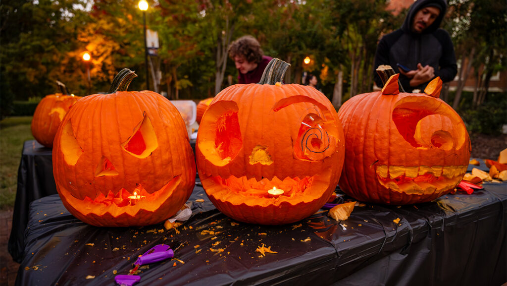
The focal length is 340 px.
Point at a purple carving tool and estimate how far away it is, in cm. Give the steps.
Position in the image: (155, 255)
Endpoints: (133, 263), (172, 249)
Size in pixels = √((172 − 133)² + (263 − 249)²) = 41 px
Physical size ≈ 8.0 cm
Depth = focal length × physical size ÷ size in pixels = 340 × 8.0 ÷ 41 = 66.3 cm
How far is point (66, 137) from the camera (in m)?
0.780
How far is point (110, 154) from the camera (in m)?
0.751
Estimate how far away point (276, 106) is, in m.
0.777
